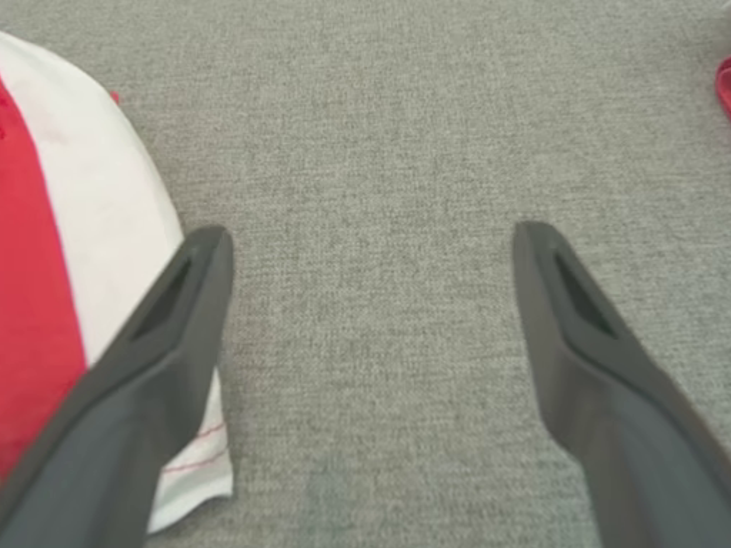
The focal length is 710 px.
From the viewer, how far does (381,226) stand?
0.613ft

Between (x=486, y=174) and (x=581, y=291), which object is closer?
(x=581, y=291)

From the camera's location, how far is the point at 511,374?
0.527 ft

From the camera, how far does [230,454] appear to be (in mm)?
155

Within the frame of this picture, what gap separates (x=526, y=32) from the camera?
0.779 feet

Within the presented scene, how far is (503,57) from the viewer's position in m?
0.228

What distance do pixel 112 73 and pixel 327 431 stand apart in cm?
15.6

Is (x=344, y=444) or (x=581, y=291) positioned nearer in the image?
(x=581, y=291)

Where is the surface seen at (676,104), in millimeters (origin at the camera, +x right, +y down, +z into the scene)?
(94, -51, 210)

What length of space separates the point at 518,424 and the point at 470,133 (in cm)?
9.0

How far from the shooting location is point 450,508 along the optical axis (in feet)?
0.479

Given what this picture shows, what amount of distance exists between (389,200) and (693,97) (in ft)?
0.335

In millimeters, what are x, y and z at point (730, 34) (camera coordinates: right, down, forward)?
(123, -81, 230)

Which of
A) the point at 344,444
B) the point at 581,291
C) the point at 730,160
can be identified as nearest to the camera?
the point at 581,291

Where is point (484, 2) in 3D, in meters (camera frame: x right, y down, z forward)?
(0.044, -0.101, 0.252)

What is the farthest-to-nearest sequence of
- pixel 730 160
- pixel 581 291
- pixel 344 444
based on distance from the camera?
pixel 730 160
pixel 344 444
pixel 581 291

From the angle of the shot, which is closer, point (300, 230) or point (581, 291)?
point (581, 291)

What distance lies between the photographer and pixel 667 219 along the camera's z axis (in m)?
0.183

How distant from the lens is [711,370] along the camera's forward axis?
0.520 feet

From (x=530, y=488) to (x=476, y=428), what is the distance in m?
0.016

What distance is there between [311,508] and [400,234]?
0.071 m

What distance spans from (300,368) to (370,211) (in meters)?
0.049

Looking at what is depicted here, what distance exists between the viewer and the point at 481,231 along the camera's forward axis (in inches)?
7.23
